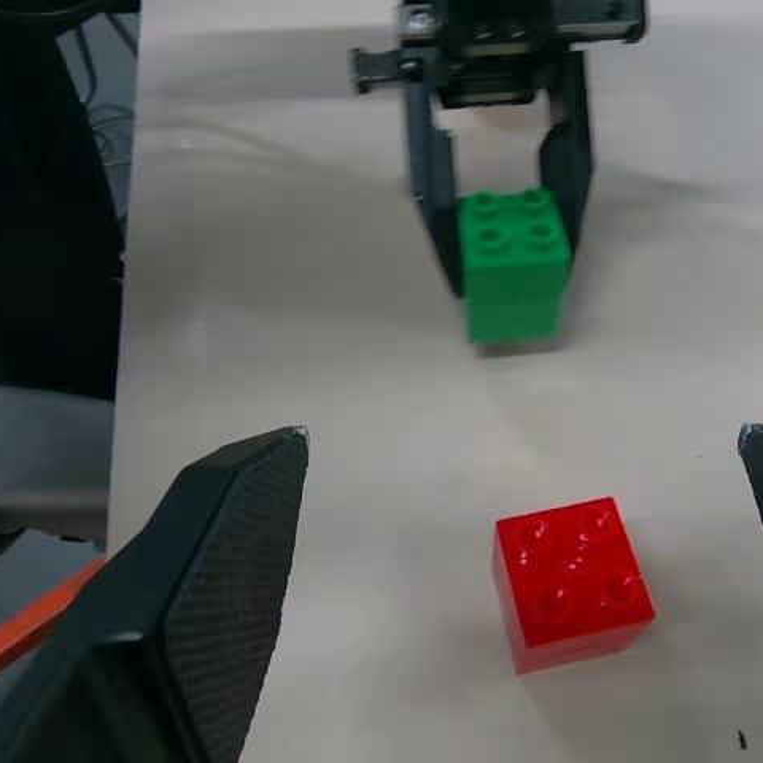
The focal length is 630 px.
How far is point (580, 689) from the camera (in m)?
0.155
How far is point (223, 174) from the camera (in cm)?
27.5
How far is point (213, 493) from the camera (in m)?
0.070
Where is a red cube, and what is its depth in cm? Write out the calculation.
Position in the image: (574, 579)
Edges: (554, 508), (589, 657)
Span in pixels = √((589 - 554)² + (657 - 508)²) = 153 px
True span ≈ 3.7 cm
Distance from the camera = focal length × true span / span in pixels = 630 × 3.7 / 153 = 15.2 cm
